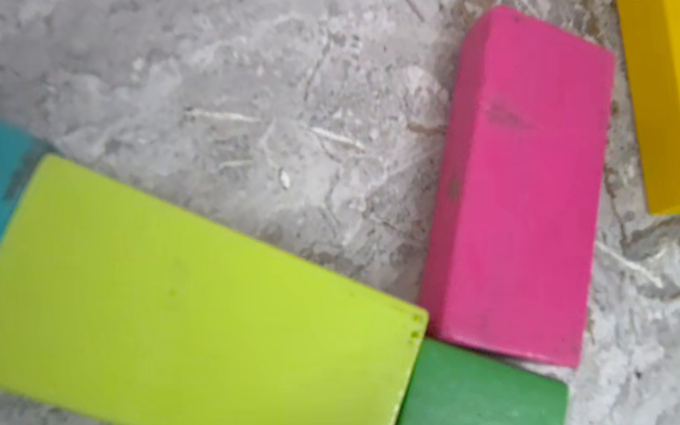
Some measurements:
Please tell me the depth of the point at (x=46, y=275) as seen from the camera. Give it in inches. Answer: 3.0
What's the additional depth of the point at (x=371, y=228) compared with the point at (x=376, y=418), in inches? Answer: 0.8
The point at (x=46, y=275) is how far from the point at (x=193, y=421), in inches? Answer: 1.0
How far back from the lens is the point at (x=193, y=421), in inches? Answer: 3.0
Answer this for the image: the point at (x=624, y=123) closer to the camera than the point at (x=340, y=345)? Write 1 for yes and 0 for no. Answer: 0
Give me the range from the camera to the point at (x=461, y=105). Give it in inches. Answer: 3.9
